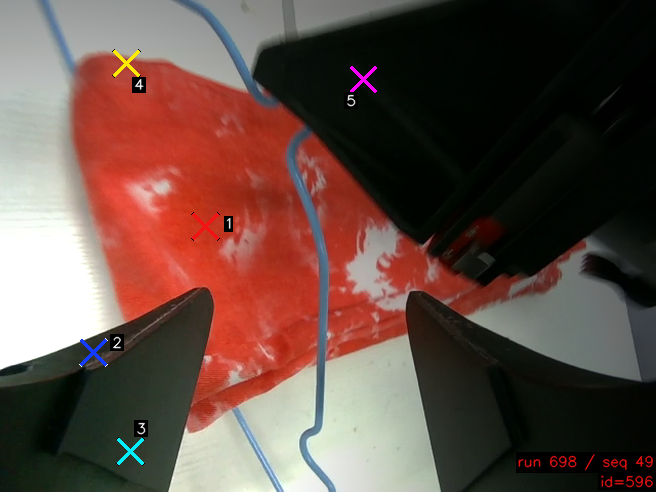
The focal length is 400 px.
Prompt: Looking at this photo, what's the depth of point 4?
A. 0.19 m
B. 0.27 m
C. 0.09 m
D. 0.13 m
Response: A.

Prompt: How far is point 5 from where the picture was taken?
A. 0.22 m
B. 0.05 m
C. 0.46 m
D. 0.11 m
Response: D.

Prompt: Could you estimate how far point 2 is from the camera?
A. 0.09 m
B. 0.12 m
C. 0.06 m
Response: A.

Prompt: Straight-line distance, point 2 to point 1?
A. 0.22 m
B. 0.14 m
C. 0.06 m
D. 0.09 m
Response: B.

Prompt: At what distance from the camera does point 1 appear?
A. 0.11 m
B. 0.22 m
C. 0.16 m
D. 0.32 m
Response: B.

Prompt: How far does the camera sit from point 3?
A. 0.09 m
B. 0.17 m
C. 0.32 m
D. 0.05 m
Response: A.

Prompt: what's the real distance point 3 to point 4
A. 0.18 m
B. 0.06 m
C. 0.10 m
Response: A.

